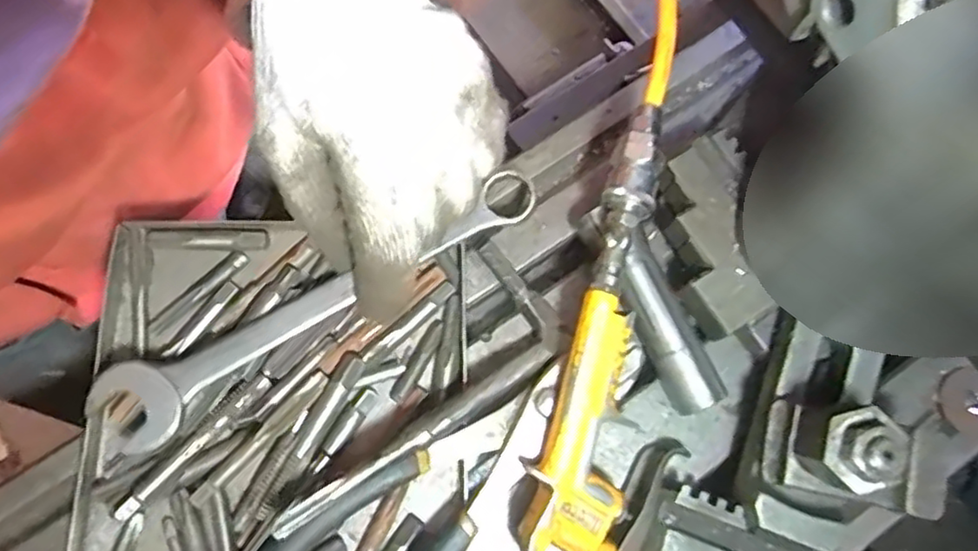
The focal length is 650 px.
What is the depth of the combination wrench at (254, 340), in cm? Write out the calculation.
Opposite edges: (112, 447), (530, 182)
Actual size across the line of sight ≈ 22.6 cm
Apparent size = √((530 - 112)² + (447 - 182)²) = 495 px
Depth = focal length × actual size / apparent size = 650 × 22.6 / 495 = 29.7 cm
